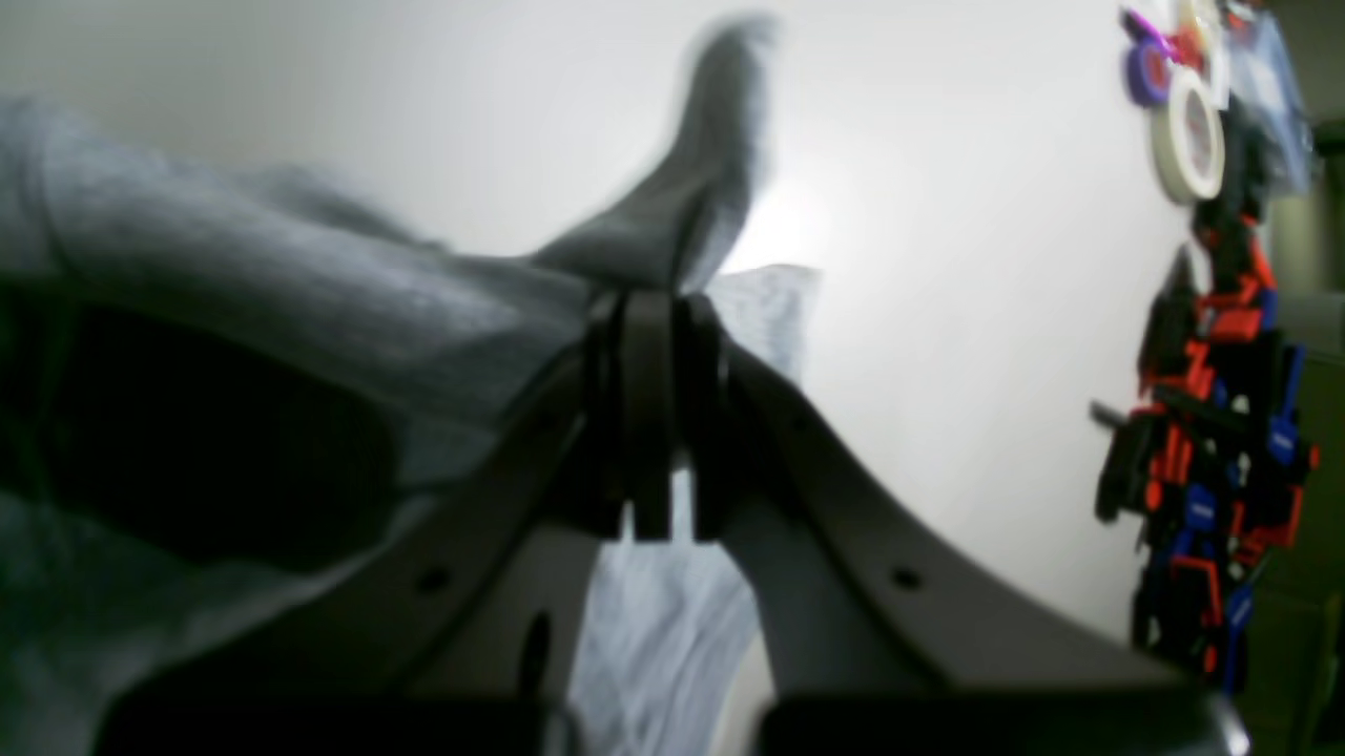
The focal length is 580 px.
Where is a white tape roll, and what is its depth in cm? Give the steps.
Position in the image: (1188, 132)
Opposite edges: (1175, 67), (1198, 200)
Size in pixels = √((1198 - 1175)² + (200 - 67)²) = 135 px
Real size ≈ 13.0 cm
Distance = focal length × real size / size in pixels = 580 × 13.0 / 135 = 55.9 cm
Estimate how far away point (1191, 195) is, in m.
0.56
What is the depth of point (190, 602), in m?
0.15
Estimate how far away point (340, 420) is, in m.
0.16
